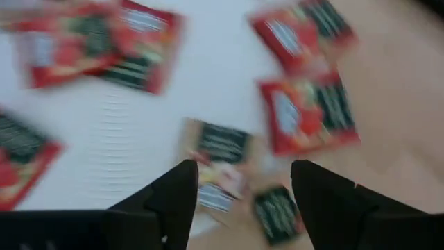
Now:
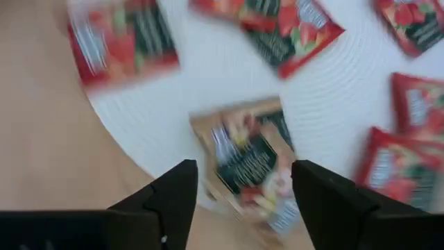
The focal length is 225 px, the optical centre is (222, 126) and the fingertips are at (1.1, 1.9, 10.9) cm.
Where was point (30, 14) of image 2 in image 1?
out of view
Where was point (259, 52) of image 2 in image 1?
[120, 85]
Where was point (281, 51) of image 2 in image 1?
[139, 71]
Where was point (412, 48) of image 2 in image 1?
out of view
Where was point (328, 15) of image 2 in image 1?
[155, 10]
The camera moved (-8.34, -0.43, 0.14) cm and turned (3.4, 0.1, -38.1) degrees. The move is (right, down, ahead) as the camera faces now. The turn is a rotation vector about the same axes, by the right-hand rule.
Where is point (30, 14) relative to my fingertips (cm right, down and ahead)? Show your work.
In image 1: out of view, so can't triangulate
Depth by eye ≈ 16.9 cm
Right of the camera = (x - centre x) × depth / focal length = (30 - 222) × 16.9 / 225 = -14.4 cm
Down from the camera = (y - centre y) × depth / focal length = (14 - 126) × 16.9 / 225 = -8.4 cm
Offset = (right, down, depth) - fingertips = (-14.4, -8.4, 16.9) - (1.1, 1.9, 10.9) = (-15.5, -10.3, 6.0) cm
Between the fingers? no
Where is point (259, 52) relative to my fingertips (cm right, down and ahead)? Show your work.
In image 1: (120, 85)
Lens distortion: small
With the camera's turn undone = (120, 85) rotated by (-3.4, -0.1, 38.1) degrees = (163, 44)
Disparity in x = 163 - 259 = -96 px
Pixels from centre = 163 - 222 = -59 px
Depth = (focal length × move right - pixels from centre × move ahead) / disparity = (225 × (-8.34) - (-59) × 0.14) / (-96) = (-1876.5 - (-8.26)) / (-96) = -1868.24 / (-96) = 19.5 cm
Right of the camera = (x - centre x) × depth / focal length = (259 - 222) × 19.5 / 225 = 3.2 cm
Down from the camera = (y - centre y) × depth / focal length = (52 - 126) × 19.5 / 225 = -6.4 cm
Offset = (right, down, depth) - fingertips = (3.2, -6.4, 19.5) - (1.1, 1.9, 10.9) = (2.1, -8.3, 8.6) cm
Between the fingers? no
